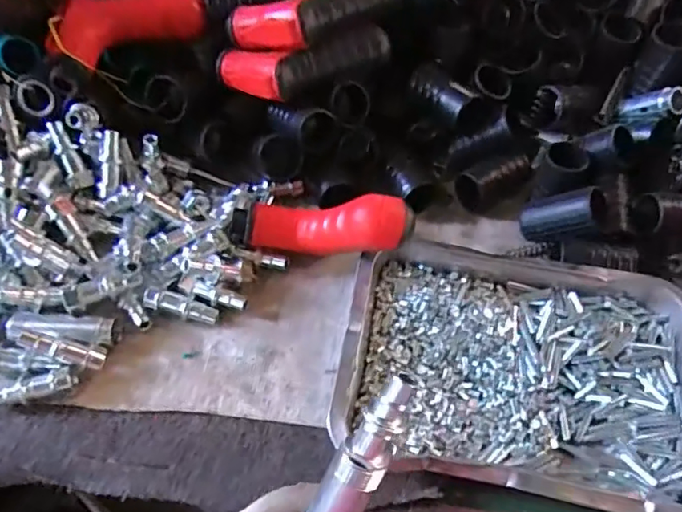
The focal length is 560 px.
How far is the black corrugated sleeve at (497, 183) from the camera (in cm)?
48.9
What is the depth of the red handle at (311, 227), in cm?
40.9
